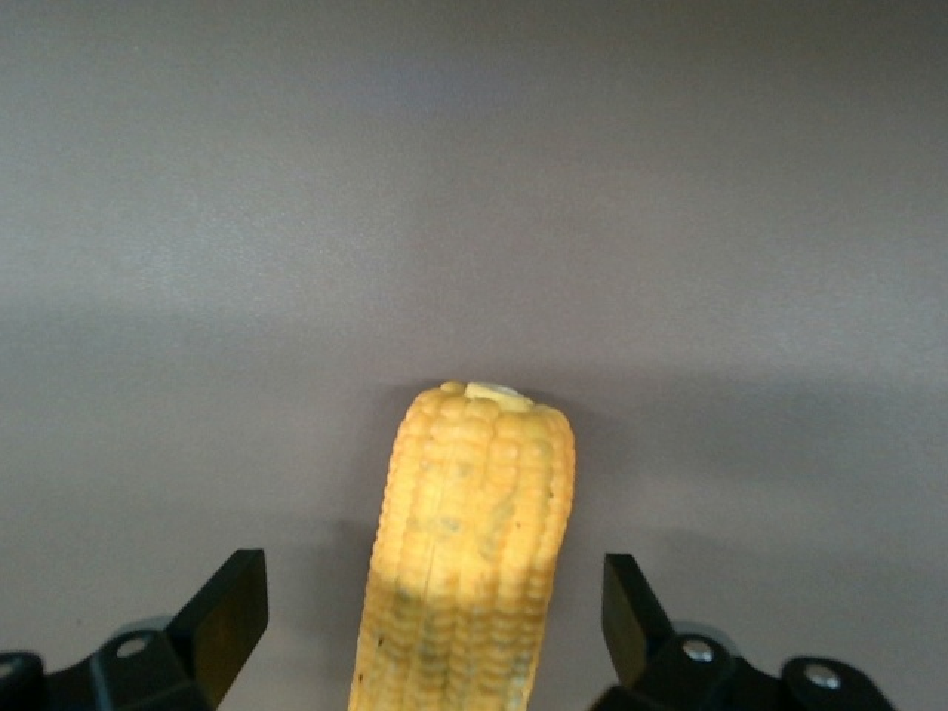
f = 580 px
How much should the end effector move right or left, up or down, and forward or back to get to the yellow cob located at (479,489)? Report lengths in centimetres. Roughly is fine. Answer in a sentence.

Shift 1 centimeter to the right, 3 centimeters up and 2 centimeters back.

